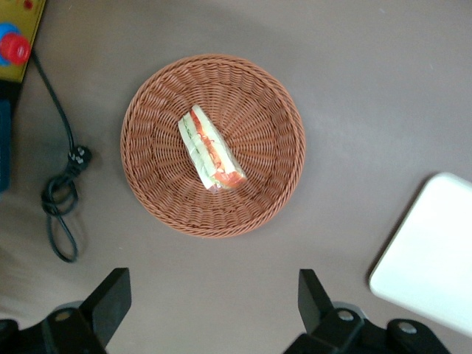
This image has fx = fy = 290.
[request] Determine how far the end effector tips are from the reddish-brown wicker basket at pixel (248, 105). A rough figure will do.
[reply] The fingertips are 36 cm from the reddish-brown wicker basket at pixel (248, 105).
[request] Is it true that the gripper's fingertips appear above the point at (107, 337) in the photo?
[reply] Yes.
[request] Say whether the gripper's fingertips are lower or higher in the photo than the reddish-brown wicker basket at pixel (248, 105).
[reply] The gripper's fingertips are lower in the photo.
